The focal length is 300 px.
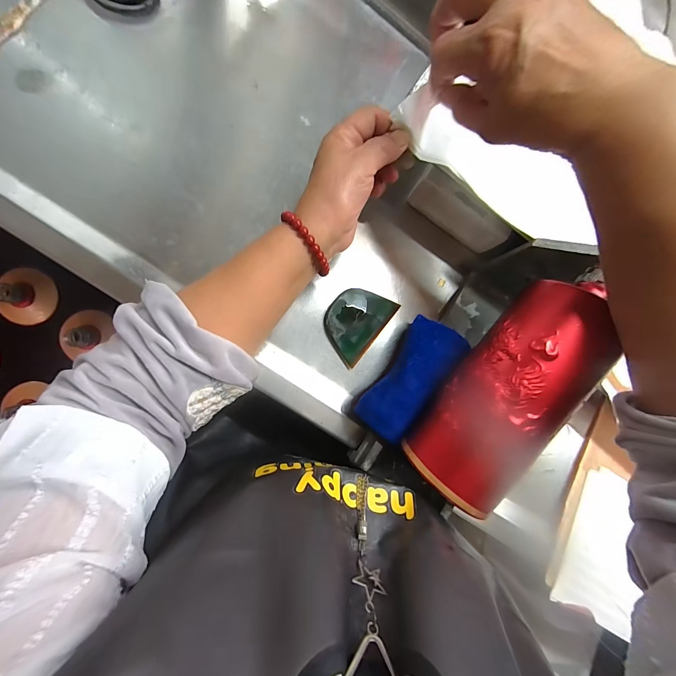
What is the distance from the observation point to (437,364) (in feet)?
0.909

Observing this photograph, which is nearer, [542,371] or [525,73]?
[525,73]

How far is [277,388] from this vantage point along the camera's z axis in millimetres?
303

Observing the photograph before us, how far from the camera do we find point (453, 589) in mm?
166

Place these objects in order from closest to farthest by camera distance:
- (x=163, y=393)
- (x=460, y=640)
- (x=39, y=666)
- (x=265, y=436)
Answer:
(x=39, y=666), (x=460, y=640), (x=163, y=393), (x=265, y=436)

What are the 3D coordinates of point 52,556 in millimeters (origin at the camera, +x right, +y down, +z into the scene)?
(-126, 96, 134)

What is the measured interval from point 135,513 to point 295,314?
0.198 m

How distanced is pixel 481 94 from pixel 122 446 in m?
0.311

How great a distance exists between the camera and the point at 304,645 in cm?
12.9

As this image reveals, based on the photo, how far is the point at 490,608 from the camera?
0.161m

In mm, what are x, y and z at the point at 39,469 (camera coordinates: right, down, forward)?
(-157, 69, 159)

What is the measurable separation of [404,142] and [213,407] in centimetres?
27.1

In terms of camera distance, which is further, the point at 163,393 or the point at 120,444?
the point at 163,393

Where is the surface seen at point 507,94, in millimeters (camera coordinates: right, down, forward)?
(98, -140, 175)

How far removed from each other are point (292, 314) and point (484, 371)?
0.600 ft

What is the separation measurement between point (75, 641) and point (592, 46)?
0.365 m

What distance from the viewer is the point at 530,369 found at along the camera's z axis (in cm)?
21.0

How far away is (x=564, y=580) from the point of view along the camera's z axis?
35.7 centimetres

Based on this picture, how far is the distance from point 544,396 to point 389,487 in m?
0.128

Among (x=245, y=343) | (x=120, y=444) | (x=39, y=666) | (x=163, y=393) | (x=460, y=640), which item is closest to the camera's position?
(x=39, y=666)

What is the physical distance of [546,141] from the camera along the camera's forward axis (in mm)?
179

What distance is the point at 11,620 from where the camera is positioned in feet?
0.383

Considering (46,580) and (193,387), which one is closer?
(46,580)
